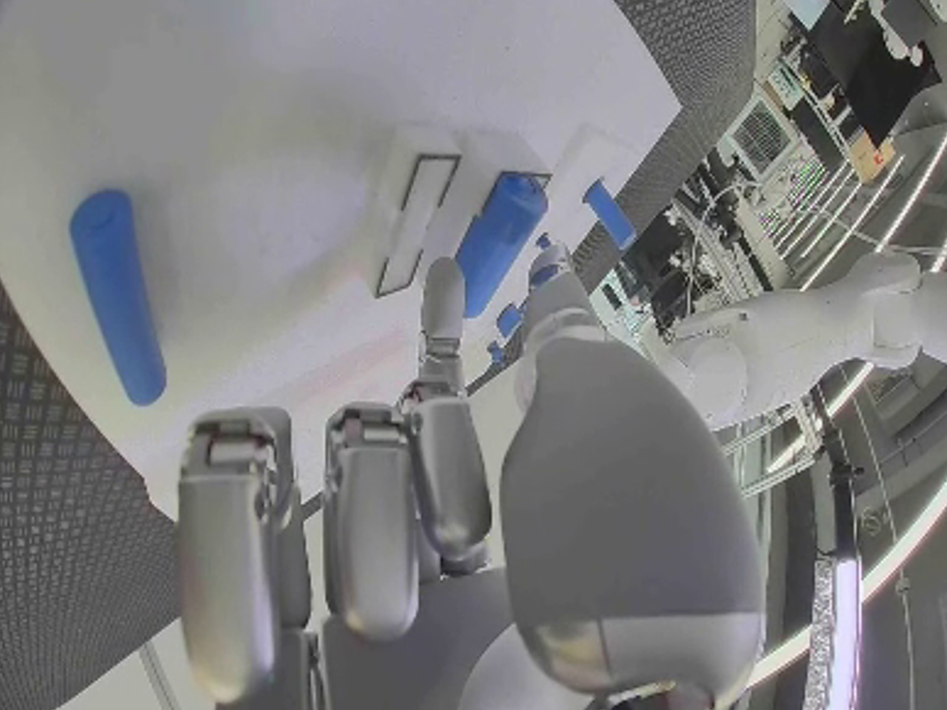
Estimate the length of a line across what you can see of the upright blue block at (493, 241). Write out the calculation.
True span ≈ 2.2 cm
Endpoints: (471, 228), (517, 255)
Span in the image = √((517 − 471)² + (255 − 228)²) = 53 px
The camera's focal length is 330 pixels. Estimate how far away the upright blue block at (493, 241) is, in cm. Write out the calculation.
Distance from the camera = focal length × true span / span in the image = 330 × 2.2 / 53 = 13.7 cm
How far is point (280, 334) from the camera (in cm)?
12.1
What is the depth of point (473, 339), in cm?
30.6
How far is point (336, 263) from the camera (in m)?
0.117
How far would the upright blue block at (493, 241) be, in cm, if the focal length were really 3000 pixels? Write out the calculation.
Distance from the camera = focal length × true span / span in the image = 3000 × 2.2 / 53 = 124.5 cm
